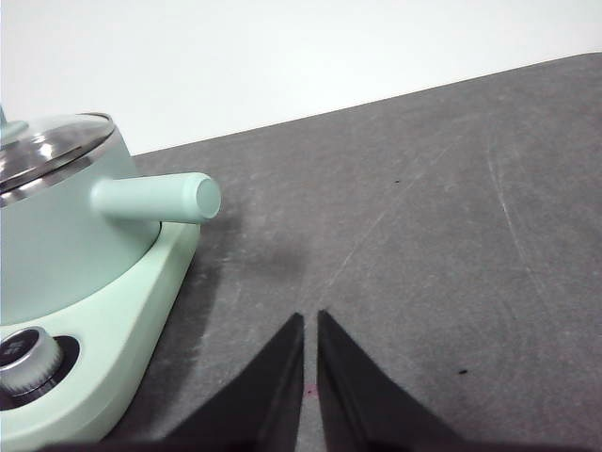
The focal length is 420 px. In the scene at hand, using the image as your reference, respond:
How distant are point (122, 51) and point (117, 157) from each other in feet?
1.47

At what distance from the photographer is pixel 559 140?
1.444 ft

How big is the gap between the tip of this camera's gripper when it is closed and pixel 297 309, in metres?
0.20

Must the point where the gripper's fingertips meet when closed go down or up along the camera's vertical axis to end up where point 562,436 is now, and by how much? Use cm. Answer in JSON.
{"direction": "down", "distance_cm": 7.0}

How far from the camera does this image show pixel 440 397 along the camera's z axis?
230mm

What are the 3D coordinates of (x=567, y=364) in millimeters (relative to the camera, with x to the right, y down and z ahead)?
(139, 75, 229)

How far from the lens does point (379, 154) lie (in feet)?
1.68

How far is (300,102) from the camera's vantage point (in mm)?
697

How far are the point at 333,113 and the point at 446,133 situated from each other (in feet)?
0.73

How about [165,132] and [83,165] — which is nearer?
[83,165]

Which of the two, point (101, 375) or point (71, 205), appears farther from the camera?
point (71, 205)

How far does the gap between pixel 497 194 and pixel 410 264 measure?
0.12m

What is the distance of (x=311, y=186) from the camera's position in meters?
0.48

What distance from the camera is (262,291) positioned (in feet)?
1.12

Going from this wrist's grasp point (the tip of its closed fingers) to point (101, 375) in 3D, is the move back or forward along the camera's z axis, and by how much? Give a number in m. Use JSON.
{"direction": "forward", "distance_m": 0.103}

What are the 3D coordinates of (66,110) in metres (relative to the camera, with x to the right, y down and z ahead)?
(-0.406, -0.191, 0.715)

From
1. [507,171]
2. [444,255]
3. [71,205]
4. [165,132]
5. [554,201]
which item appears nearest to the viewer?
[71,205]

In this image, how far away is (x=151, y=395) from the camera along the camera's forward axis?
0.907 feet

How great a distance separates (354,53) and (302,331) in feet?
2.02

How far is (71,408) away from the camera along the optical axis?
21.2cm

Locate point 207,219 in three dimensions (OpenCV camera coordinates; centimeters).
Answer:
(-6.2, -0.3, 26.1)

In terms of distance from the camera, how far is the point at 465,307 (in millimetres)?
279

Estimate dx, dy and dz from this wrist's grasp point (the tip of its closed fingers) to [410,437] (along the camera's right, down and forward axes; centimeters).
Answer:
(1.5, 0.4, -5.6)

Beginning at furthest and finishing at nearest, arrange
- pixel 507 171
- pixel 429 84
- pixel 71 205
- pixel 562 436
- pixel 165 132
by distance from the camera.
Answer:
pixel 165 132, pixel 429 84, pixel 507 171, pixel 71 205, pixel 562 436

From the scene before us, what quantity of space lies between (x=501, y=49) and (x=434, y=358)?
563 mm

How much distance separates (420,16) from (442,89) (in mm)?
112

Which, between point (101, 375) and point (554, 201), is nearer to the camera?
point (101, 375)
